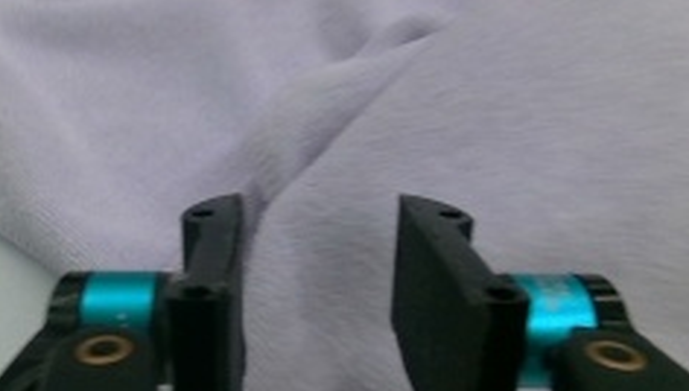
How much farther from the camera is the lilac fabric located at x=547, y=88 than the point at x=544, y=331? Answer in cm.
The depth of the lilac fabric located at x=547, y=88 exceeds that of the point at x=544, y=331 by 9.1 centimetres.
Depth of the point at x=308, y=16 from the viewer? Answer in cm.
The range from the camera to the point at x=308, y=16 is 22.6 centimetres.
How far is the point at x=308, y=16 to the lilac fabric located at x=547, y=88? Answer in cm.
Going straight from the point at x=308, y=16 to the lilac fabric located at x=547, y=88 covers 9.1 centimetres.
Is the point at x=205, y=261 more distant from the camera than 5 centimetres? (yes/no)
yes
how far away is the point at x=445, y=345 from the camera in this shot
Answer in cm.
In camera coordinates, the point at x=445, y=345 has a depth of 8.6 centimetres.
Looking at this photo, would you say the point at x=424, y=261 is nearer to the camera than the point at x=33, y=264? (yes/no)
yes
Not the pixel distance, the real one: how far is the point at x=328, y=261 from the point at x=33, y=264? Answer in cm.
The Euclidean distance from the point at x=328, y=261 to the point at x=33, y=264 measures 8.2 centimetres.
how far is the point at x=445, y=345 from the point at x=424, y=261 in real life
Answer in cm.
From the point at x=424, y=261 to the point at x=445, y=345 it is 1.4 centimetres.
